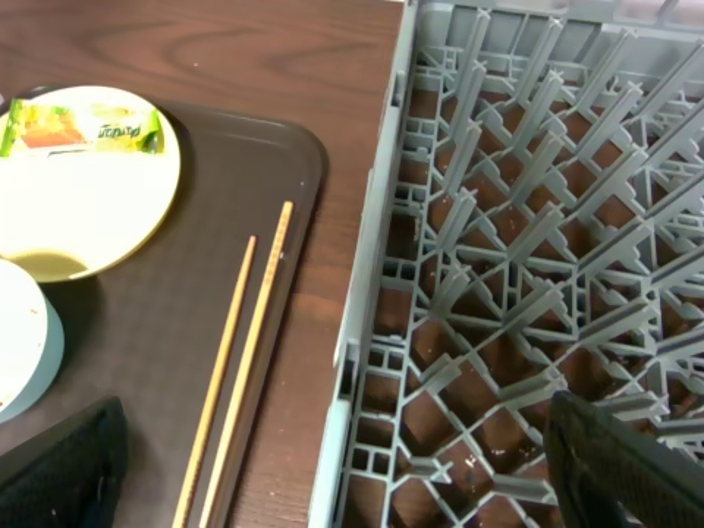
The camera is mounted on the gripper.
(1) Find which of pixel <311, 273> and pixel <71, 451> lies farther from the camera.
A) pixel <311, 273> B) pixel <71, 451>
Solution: A
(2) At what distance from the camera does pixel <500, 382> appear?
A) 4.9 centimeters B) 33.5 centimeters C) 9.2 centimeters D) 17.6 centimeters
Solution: B
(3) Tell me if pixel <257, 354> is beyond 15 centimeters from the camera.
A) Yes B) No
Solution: A
